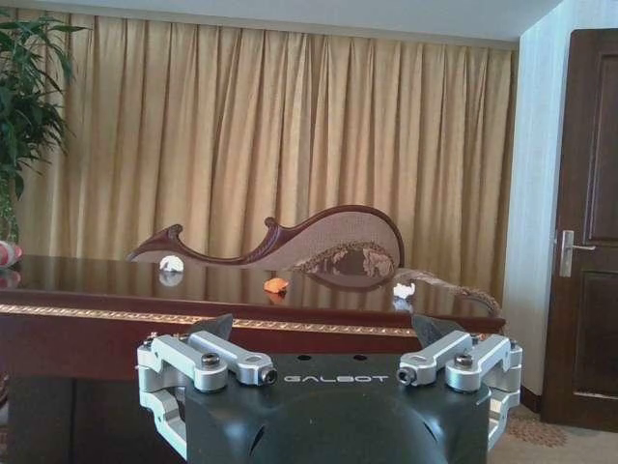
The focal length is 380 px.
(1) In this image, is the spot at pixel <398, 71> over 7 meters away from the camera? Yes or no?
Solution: no
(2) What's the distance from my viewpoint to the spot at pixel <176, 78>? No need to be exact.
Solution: 275 centimeters
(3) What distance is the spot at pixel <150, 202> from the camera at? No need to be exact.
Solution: 276 centimeters
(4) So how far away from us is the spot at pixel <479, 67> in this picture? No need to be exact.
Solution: 285 centimeters
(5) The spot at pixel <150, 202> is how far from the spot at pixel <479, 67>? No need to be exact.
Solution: 267 centimeters
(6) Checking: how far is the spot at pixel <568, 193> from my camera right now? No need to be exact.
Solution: 192 centimeters
